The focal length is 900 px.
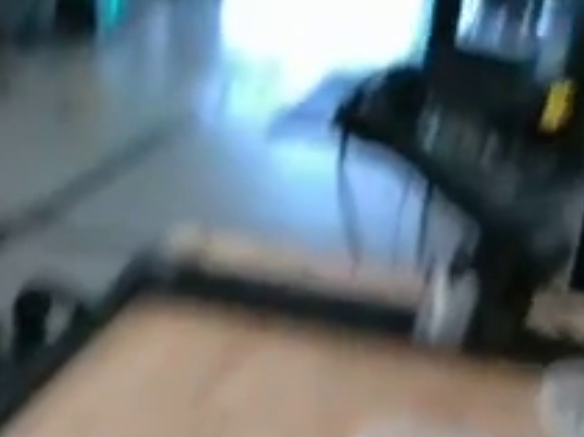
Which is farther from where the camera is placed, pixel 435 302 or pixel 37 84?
pixel 37 84

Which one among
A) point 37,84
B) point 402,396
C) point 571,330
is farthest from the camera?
point 37,84

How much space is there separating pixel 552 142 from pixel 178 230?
2.53m

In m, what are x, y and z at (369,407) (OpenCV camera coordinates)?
(0.068, 0.167, 0.790)

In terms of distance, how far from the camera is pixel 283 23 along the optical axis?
5599 millimetres

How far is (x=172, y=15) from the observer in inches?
229.22

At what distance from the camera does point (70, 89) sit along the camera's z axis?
4515mm

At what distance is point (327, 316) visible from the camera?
0.92 metres

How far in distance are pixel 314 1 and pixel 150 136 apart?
1751mm

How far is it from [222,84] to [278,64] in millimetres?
476

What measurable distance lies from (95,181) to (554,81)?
2969mm

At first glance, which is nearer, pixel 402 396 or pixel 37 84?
pixel 402 396

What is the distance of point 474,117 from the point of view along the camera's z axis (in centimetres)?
88.7

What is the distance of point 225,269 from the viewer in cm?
98.8

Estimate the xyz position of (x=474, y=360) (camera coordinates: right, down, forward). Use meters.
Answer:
(0.180, 0.141, 0.873)

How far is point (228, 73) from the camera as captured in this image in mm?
4972

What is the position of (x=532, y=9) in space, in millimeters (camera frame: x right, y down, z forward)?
(353, -309, 1314)

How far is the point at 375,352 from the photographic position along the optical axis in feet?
2.88

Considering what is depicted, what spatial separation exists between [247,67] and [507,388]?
440.4cm

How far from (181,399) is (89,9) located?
4816mm

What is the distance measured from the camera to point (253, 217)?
11.093 ft

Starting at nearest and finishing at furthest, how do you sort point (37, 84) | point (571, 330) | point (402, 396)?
point (402, 396), point (571, 330), point (37, 84)
